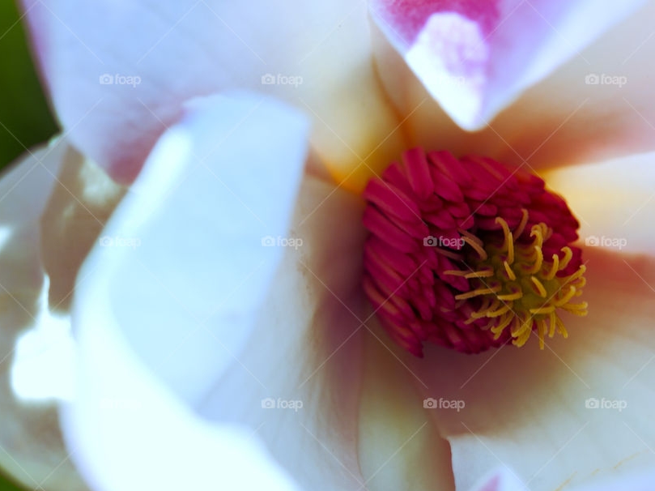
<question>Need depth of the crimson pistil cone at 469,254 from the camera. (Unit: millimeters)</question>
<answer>102 mm or so.</answer>
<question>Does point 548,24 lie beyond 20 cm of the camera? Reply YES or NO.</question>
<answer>NO.</answer>
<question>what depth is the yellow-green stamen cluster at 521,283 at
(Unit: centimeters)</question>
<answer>10.0 cm or so.</answer>
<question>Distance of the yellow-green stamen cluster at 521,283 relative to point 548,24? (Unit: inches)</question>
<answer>I get 0.9 in.</answer>
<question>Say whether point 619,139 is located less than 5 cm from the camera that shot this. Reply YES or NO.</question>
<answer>NO.</answer>
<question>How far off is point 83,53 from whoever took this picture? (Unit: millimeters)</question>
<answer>It's about 89 mm away.</answer>
